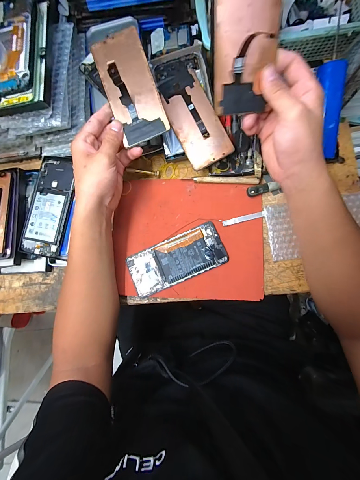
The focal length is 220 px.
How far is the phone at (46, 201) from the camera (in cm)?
38.2
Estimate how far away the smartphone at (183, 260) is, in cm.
37.2
